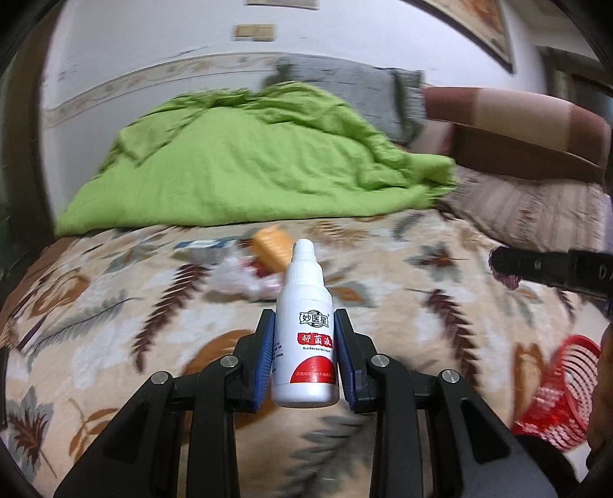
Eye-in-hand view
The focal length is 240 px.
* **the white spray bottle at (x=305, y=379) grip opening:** 2.7 cm
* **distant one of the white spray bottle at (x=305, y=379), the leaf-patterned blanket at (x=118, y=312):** the leaf-patterned blanket
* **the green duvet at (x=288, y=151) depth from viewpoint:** 63.5 cm
